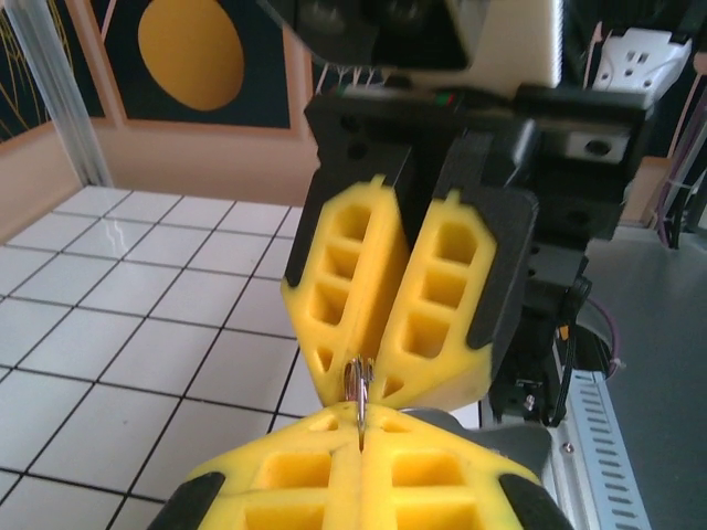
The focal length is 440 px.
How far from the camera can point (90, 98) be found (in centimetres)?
77.6

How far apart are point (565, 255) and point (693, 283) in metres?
0.60

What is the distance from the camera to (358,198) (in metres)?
0.12

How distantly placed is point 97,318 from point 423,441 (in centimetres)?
56.5

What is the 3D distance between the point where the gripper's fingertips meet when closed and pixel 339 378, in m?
0.02

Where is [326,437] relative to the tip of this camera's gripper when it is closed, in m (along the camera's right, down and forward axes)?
(-0.006, -0.005, -0.019)

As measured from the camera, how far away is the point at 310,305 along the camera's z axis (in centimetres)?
12.0

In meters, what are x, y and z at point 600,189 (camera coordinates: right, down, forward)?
(0.072, -0.022, 0.125)

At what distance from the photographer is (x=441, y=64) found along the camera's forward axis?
0.356 feet

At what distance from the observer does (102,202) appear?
2.501 ft

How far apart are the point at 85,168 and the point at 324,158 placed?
0.86 metres

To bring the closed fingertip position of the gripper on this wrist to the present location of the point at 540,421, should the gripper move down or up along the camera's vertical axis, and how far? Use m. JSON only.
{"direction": "down", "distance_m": 0.116}

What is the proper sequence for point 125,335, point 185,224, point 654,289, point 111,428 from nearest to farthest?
point 111,428 < point 125,335 < point 654,289 < point 185,224

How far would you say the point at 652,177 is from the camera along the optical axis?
2.169 ft

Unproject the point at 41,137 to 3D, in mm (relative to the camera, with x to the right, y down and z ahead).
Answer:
(-540, -227, 753)

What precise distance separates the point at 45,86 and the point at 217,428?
689 millimetres

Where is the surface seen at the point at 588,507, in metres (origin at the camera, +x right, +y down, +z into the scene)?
(0.198, 0.200, 0.361)

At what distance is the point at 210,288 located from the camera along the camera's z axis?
581 millimetres

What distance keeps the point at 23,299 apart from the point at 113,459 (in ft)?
0.98

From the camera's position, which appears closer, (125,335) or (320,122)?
(320,122)

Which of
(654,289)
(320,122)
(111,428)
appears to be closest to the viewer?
(320,122)

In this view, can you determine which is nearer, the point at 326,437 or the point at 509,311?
the point at 326,437

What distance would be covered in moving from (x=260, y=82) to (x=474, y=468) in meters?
0.74

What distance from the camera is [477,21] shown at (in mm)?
93

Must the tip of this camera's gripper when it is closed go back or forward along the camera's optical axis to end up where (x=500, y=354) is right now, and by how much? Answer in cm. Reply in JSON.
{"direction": "forward", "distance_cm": 1.8}

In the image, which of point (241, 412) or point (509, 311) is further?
point (241, 412)

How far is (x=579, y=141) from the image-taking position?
11.7 cm
